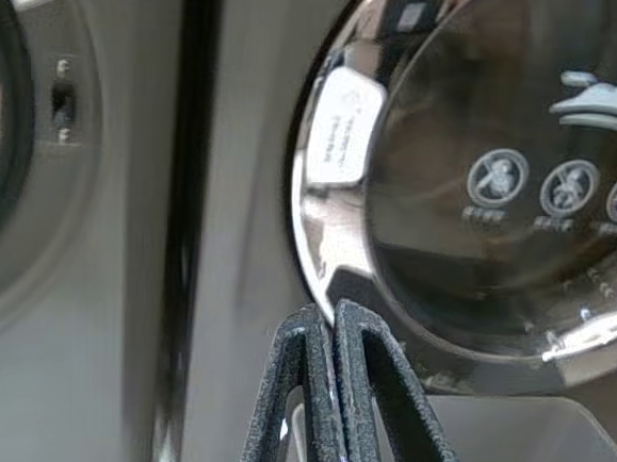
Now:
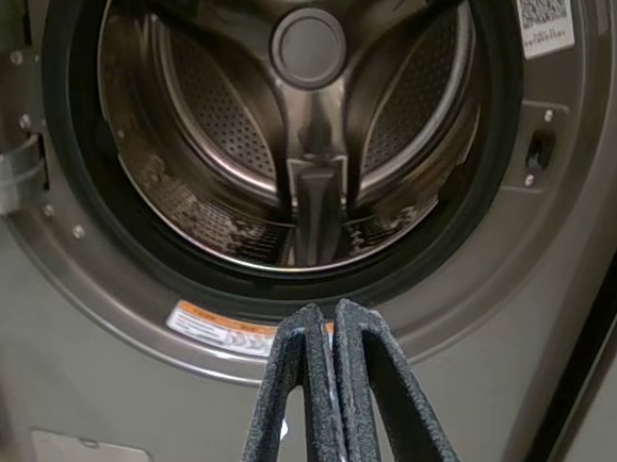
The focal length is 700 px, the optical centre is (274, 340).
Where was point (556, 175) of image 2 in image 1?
[87, 127]
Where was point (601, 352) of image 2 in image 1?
[186, 301]
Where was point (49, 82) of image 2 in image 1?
out of view
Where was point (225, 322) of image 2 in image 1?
out of view
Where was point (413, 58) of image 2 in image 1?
hidden
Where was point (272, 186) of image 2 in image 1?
out of view
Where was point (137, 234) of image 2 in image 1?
out of view
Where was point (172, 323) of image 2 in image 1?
out of view
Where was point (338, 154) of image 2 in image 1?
out of view
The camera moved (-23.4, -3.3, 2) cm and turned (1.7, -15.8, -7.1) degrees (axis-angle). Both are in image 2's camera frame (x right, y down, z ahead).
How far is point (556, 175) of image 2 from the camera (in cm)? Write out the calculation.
Same point in image 1: (87, 127)
Lens distortion: small
Corrected for the turn = (87, 127) rotated by (-1.7, 15.8, 7.1) degrees = (310, 146)
Shift in x = 310 − 556 = -246 px
Pixels from centre = 310 − 274 = 36 px
Depth = (focal length × move right − pixels from centre × move ahead) / shift = (700 × (-23.4) − 36 × 2) / (-246) = (-16380 − 72) / (-246) = -16452 / (-246) = 66.9 cm
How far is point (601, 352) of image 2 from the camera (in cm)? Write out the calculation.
Same point in image 1: (186, 301)
Lens distortion: small
Corrected for the turn = (186, 301) rotated by (-1.7, 15.8, 7.1) degrees = (384, 323)
Shift in x = 384 − 601 = -217 px
Pixels from centre = 384 − 274 = 110 px
Depth = (focal length × move right − pixels from centre × move ahead) / shift = (700 × (-23.4) − 110 × 2) / (-217) = (-16380 − 220) / (-217) = -16600 / (-217) = 76.5 cm
